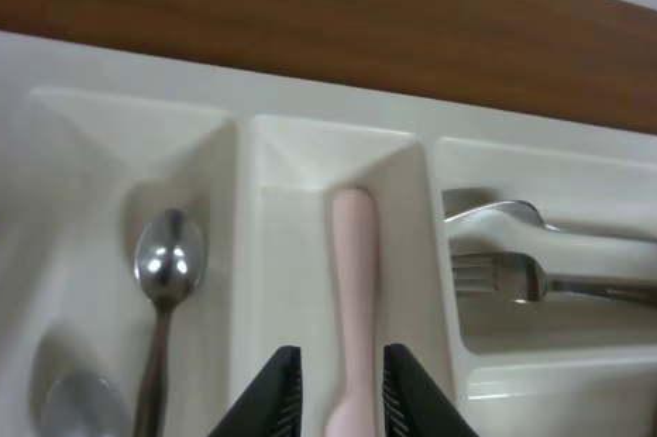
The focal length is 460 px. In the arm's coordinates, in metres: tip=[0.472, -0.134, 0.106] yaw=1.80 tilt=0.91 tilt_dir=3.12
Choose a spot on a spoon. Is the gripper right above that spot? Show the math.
Spoon: pixel (86, 423)
Where the gripper would land: (263, 388)
Gap right in the picture ~ -0.061 m
Gap up in the picture ~ -0.014 m
Picture right, in the arm's axes = (cos(yaw), sin(yaw)) = (cos(1.80), sin(1.80)) = (-0.227, 0.974)
Picture up, in the arm's axes = (-sin(yaw), cos(yaw)) = (-0.974, -0.227)
Move = gap right * picture right + gap up * picture up = -0.061 * (-0.227, 0.974) + (-0.014) * (-0.974, -0.227) = (0.027, -0.056) m
Target = tip + move = (0.472, -0.134) + (0.027, -0.056) = (0.499, -0.190) m
Length of the move = sqrt(0.027**2 + (-0.056)**2) = 0.062 m
Lined up (within 0.02 m)? 0.062 >= 0.02, so no
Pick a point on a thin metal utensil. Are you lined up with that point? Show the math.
Thin metal utensil: pixel (506, 274)
Where the gripper would land: (263, 388)
Gap right in the picture ~ 0.117 m
Gap up in the picture ~ 0.055 m
Picture right, in the arm's axes = (cos(yaw), sin(yaw)) = (cos(1.80), sin(1.80)) = (-0.227, 0.974)
Picture up, in the arm's axes = (-sin(yaw), cos(yaw)) = (-0.974, -0.227)
Move = gap right * picture right + gap up * picture up = 0.117 * (-0.227, 0.974) + 0.055 * (-0.974, -0.227) = (-0.080, 0.101) m
Target = tip + move = (0.472, -0.134) + (-0.080, 0.101) = (0.392, -0.033) m
Length of the move = sqrt((-0.080)**2 + 0.101**2) = 0.129 m
Lined up (within 0.02 m)? 0.129 >= 0.02, so no
